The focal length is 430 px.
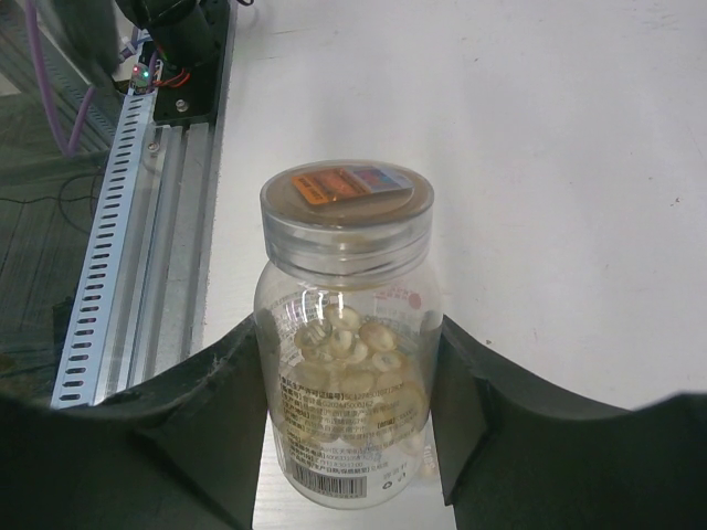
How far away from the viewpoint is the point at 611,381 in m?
0.309

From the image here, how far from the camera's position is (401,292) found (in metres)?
0.100

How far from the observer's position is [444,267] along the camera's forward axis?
0.361 m

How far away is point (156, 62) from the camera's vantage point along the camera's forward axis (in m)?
0.513

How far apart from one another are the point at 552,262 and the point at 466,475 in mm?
296

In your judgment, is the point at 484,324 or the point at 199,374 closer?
the point at 199,374

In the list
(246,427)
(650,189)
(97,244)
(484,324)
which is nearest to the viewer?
(246,427)

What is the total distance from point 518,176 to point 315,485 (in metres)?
0.343

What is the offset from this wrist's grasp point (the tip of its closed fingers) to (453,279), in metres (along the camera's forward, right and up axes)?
(0.206, 0.083, 0.008)

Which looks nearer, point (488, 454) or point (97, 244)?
point (488, 454)

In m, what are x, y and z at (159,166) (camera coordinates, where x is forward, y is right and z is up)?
(0.448, -0.205, 0.107)

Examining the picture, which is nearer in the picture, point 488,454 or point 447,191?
point 488,454

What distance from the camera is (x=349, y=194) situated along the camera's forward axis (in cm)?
9.4

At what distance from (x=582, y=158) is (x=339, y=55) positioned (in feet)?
0.916

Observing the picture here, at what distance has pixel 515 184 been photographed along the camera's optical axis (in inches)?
15.20

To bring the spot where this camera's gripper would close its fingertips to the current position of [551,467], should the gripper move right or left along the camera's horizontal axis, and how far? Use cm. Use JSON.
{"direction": "right", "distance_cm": 2.7}

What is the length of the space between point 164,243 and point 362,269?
36.5 cm

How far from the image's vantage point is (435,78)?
44.9cm

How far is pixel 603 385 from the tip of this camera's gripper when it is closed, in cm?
25.1

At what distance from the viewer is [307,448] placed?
11.7 centimetres

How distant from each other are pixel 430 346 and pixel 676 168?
15.24 inches

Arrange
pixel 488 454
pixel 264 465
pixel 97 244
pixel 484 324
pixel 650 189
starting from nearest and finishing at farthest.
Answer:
pixel 488 454
pixel 264 465
pixel 484 324
pixel 650 189
pixel 97 244

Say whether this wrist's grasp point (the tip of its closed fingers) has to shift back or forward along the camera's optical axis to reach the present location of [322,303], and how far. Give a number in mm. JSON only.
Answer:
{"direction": "back", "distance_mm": 51}

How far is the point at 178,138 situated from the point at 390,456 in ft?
1.445

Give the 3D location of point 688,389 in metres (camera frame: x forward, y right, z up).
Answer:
(0.302, 0.236, -0.086)

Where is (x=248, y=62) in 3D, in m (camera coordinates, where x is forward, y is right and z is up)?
(0.492, -0.124, 0.237)

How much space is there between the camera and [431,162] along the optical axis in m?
0.406
